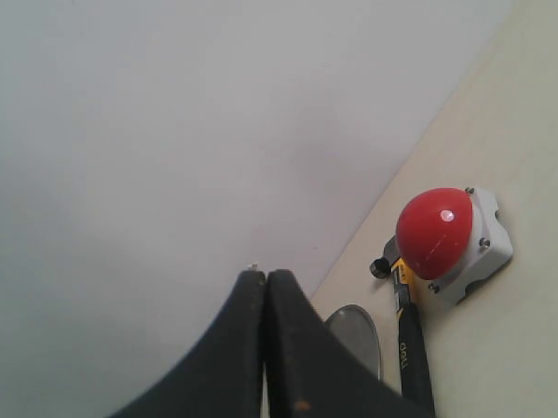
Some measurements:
In the frame, are the jaws right or left of the hammer @ (414, 343)?
left

Is the gripper located right or left of the button @ (433, 232) in the camera view?
left

Is the button @ (433, 232) located up or down from the hammer @ (414, 343), as seen in the picture?
up

